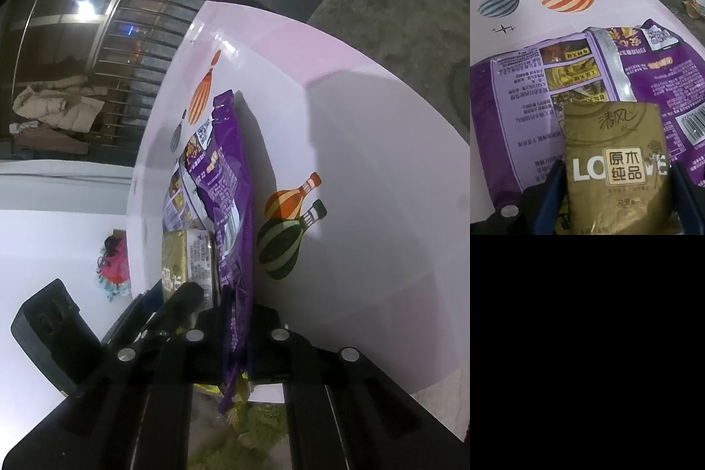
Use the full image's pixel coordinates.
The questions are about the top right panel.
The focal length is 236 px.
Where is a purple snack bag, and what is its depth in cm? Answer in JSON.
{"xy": [653, 92], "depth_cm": 14.9}
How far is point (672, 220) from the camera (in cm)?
9.6
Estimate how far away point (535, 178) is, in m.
0.112
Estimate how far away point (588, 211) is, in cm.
8.9
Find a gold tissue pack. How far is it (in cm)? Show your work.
Pixel: (618, 175)
Opposite edges: (567, 177), (668, 169)
Size in pixels = √((668 - 567)² + (177 - 169)²) = 101 px
Real size ≈ 4.5 cm
Distance from the camera = focal length · real size / size in pixels = 236 · 4.5 / 101 = 10.5 cm
